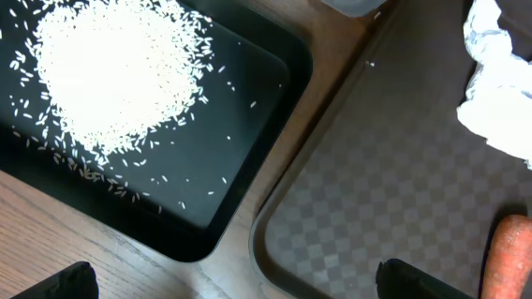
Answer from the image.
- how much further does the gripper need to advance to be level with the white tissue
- Approx. 16.8 cm
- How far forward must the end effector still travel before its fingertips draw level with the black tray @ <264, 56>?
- Approx. 19.2 cm
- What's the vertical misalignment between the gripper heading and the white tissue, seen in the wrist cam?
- Up 0.7 cm
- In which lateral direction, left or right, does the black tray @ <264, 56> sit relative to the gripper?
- Right
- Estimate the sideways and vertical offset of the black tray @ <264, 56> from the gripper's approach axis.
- Right 2.4 cm and up 4.6 cm
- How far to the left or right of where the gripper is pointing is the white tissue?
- Right 21.1 cm
